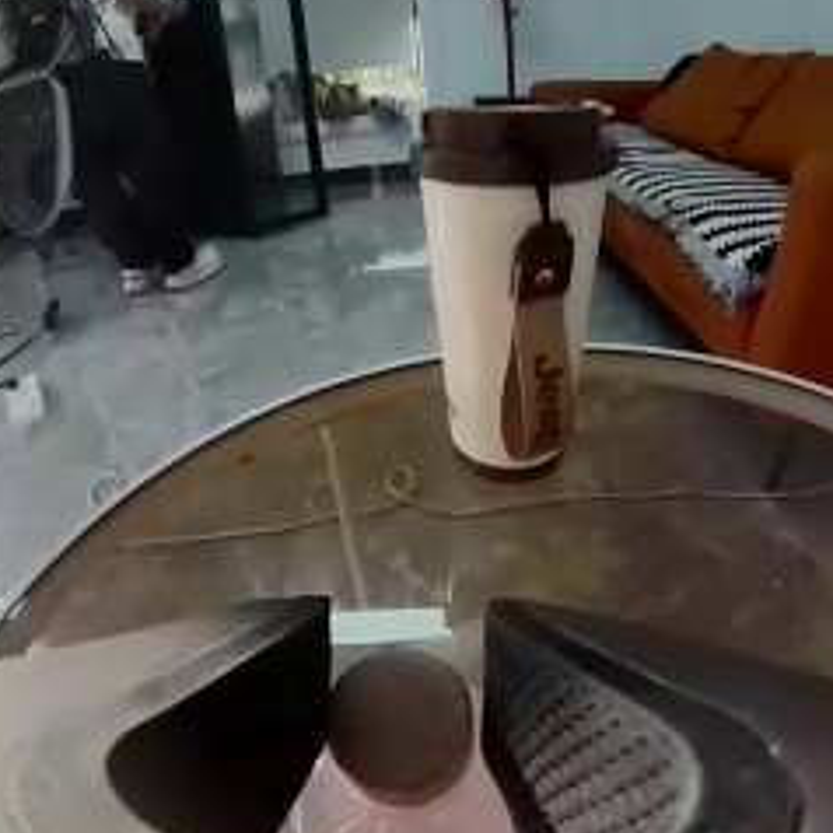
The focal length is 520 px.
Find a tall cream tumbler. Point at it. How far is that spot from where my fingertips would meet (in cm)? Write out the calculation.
Where the fingertips would meet: pixel (383, 594), depth ≈ 10.7 cm
Tall cream tumbler: pixel (509, 281), depth ≈ 20.5 cm
Forward = object depth − fingertip depth = 20.5 − 10.7 = 9.8 cm
Right of the fingertips ≈ 4.4 cm
Down from the fingertips ≈ -7.9 cm
Distance = √(forward² + right² + down²) = √(9.8² + 4.4² + (-7.9)²) = 13.3 cm
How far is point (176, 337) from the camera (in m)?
1.481
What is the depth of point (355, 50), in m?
2.685
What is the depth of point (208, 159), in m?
2.080
